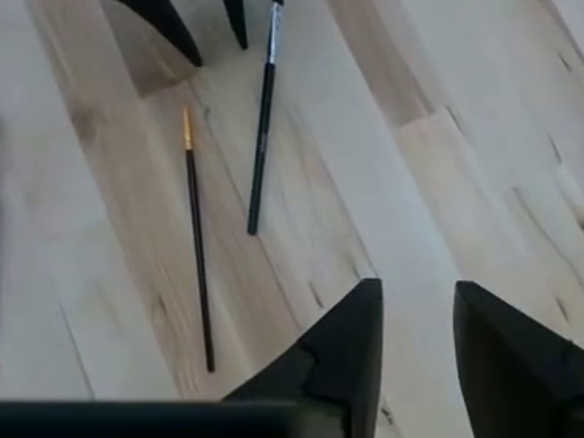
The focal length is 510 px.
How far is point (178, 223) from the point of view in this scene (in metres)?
0.315

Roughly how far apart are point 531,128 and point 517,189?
1.55 inches

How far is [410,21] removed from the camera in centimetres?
31.2

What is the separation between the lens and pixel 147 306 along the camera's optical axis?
311mm

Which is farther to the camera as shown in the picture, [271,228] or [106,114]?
[106,114]

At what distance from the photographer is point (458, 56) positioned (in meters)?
0.304

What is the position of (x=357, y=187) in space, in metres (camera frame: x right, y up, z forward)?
(0.040, 0.019, 0.302)

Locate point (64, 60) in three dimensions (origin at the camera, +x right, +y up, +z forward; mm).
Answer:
(-141, 100, 342)

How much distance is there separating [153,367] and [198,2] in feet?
0.741

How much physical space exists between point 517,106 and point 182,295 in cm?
23.1

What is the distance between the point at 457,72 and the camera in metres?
0.302

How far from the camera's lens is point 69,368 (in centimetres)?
31.2

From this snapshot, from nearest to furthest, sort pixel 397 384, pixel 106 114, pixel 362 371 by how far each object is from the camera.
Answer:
pixel 362 371, pixel 397 384, pixel 106 114

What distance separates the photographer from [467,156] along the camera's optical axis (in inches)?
11.57

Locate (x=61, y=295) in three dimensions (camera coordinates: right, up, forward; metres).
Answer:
(-0.133, -0.045, 0.319)

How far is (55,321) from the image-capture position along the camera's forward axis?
318mm

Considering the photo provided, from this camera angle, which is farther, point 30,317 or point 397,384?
point 30,317

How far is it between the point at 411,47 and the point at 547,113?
93 mm

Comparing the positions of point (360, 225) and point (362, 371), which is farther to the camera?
point (360, 225)

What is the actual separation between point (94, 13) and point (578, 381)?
361 mm

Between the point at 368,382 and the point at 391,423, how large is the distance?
22.7 cm

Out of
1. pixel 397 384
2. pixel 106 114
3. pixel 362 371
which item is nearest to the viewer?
pixel 362 371

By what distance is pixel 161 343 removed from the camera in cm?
30.6
